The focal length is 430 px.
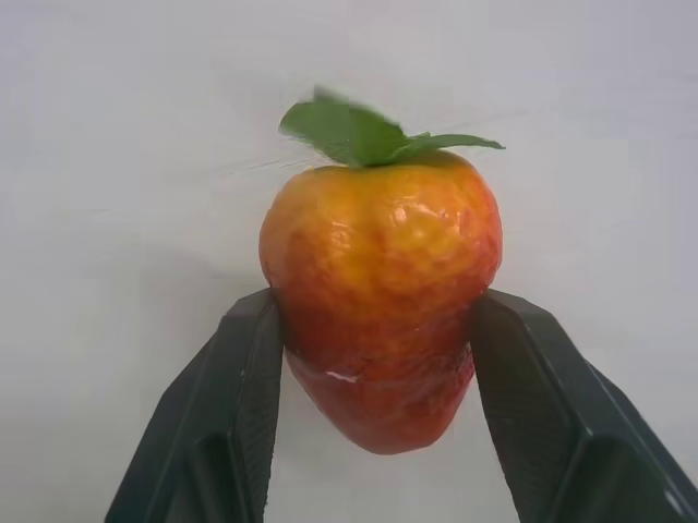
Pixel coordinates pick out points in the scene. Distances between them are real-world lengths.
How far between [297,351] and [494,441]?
0.044m

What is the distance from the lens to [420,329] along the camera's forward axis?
83 mm

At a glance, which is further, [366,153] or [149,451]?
[366,153]

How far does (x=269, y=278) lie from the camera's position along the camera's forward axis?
9.0cm

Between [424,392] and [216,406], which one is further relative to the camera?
[424,392]

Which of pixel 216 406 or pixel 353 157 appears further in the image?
pixel 353 157

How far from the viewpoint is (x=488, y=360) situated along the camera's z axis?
85 mm

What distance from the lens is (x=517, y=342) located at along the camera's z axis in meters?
0.074

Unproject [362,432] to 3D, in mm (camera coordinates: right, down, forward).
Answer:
(3, 39, 100)

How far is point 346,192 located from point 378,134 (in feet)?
0.056

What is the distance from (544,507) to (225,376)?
54mm

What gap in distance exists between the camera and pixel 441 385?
9.5cm

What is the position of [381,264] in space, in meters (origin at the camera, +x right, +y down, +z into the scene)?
(0.006, 0.000, 0.077)

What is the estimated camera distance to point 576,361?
6.7 cm

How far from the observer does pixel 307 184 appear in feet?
0.281

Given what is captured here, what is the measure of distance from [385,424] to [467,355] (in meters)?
0.024

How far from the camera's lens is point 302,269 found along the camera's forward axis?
8.1 centimetres

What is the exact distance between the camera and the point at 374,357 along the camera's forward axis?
85 mm

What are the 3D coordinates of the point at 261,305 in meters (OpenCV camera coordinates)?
(-0.017, 0.008, 0.085)

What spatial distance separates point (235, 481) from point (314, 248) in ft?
0.131
